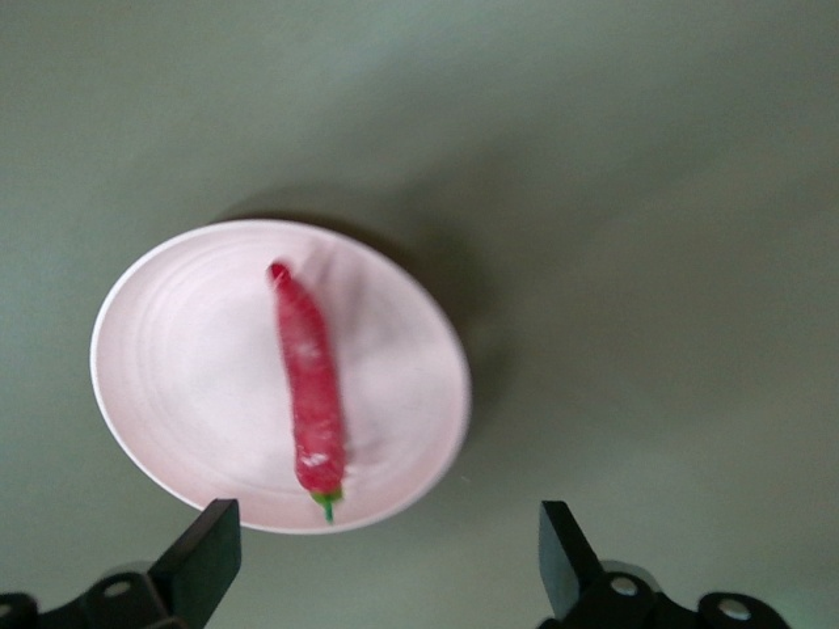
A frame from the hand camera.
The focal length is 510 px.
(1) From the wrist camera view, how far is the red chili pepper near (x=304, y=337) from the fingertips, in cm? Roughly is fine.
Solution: It measures 13 cm.
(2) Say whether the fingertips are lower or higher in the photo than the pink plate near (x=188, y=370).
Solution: The fingertips are lower in the photo.
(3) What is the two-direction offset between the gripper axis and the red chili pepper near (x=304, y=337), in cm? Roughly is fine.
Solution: To line the gripper up with the red chili pepper near (x=304, y=337) in its own frame, it should move 5 cm to the left and 4 cm up.
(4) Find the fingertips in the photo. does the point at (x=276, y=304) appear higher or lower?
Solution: The point at (x=276, y=304) is higher in the photo.
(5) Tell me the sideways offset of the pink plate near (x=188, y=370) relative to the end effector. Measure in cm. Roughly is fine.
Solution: For the pink plate near (x=188, y=370): 12 cm to the left.
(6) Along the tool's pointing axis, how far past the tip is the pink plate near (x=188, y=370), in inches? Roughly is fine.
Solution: Still 5 in.
